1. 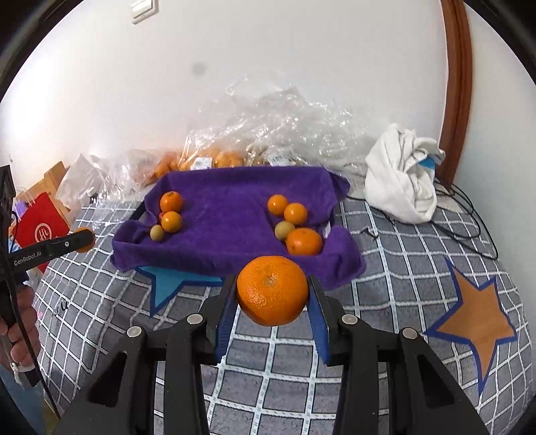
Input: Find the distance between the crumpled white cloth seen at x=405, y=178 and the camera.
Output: 25.2 centimetres
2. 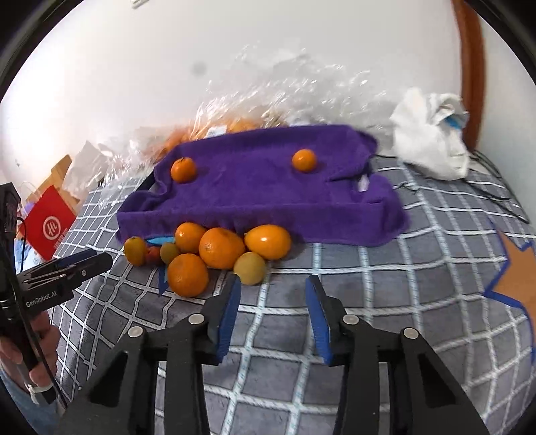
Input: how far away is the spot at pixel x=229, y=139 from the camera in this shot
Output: 34.2 centimetres
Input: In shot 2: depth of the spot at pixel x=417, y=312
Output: 12.2 centimetres
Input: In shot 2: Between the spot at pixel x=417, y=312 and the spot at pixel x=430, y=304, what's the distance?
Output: 1.3 centimetres
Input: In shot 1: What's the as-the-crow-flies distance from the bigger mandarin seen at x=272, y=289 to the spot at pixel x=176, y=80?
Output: 55.9 centimetres
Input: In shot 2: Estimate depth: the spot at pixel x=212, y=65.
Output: 36.7 centimetres
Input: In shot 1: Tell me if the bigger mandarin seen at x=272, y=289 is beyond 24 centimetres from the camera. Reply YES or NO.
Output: NO
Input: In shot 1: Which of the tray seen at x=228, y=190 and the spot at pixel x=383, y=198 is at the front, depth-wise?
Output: the spot at pixel x=383, y=198
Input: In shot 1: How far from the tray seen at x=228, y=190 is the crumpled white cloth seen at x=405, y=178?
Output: 30.6 centimetres
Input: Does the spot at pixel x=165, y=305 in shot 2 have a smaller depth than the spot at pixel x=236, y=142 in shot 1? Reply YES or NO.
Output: YES
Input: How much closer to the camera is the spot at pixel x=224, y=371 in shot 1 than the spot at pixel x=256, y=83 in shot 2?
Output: 21.9 centimetres
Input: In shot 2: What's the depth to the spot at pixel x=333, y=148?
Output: 29.5 centimetres
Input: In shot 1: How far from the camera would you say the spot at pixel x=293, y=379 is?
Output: 15.0 centimetres
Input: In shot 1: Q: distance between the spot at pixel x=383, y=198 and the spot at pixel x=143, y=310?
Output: 36.8 centimetres
